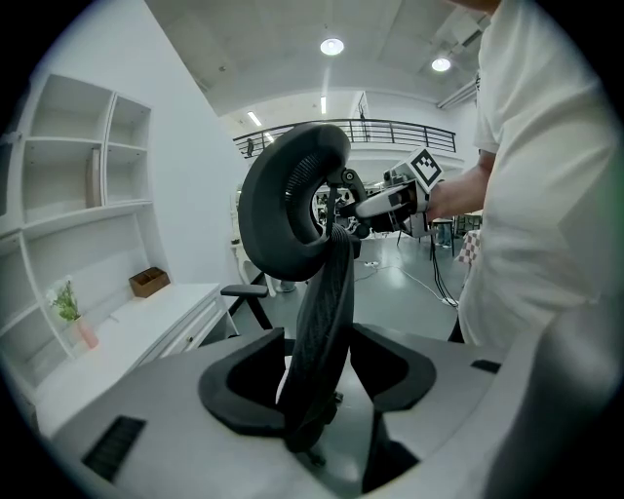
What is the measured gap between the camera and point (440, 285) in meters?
1.542

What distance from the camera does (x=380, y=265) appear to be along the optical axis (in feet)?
8.408

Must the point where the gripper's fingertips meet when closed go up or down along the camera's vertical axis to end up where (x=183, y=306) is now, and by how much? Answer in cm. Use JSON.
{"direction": "down", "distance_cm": 19.4}

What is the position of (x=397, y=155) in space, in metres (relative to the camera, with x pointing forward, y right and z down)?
(3.750, 2.598, -2.972)

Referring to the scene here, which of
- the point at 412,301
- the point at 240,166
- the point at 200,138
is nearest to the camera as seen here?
the point at 200,138

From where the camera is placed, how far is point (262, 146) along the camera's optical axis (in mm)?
4183

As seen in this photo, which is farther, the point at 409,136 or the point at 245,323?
the point at 409,136

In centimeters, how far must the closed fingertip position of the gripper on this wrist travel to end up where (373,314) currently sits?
162.0

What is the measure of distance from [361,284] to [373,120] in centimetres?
497.6

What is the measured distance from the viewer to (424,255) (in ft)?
8.662

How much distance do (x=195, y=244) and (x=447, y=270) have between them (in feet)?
11.162

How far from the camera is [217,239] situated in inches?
58.78

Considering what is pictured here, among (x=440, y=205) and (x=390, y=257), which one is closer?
(x=440, y=205)

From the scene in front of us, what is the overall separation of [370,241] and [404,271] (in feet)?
6.972

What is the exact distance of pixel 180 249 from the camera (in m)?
0.947

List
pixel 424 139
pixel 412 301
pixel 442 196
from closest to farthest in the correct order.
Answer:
pixel 442 196
pixel 412 301
pixel 424 139

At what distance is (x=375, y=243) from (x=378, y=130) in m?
3.655

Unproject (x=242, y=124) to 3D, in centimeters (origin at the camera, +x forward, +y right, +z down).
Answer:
(523.6, -336.9, -596.0)

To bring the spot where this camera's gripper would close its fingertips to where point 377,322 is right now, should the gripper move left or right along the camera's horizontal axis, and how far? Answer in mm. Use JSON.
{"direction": "right", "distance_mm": 640}

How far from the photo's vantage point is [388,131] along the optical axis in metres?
3.610

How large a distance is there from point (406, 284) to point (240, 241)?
2357 millimetres

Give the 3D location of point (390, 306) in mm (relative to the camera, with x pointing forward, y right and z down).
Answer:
(1512, 875, 642)

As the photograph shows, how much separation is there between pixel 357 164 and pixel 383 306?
4566 mm

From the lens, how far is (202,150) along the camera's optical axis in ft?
3.715

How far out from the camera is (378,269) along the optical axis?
2417 millimetres

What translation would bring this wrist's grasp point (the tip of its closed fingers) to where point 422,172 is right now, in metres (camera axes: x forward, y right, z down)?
(0.087, 0.174, -0.184)

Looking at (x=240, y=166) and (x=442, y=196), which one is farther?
(x=240, y=166)
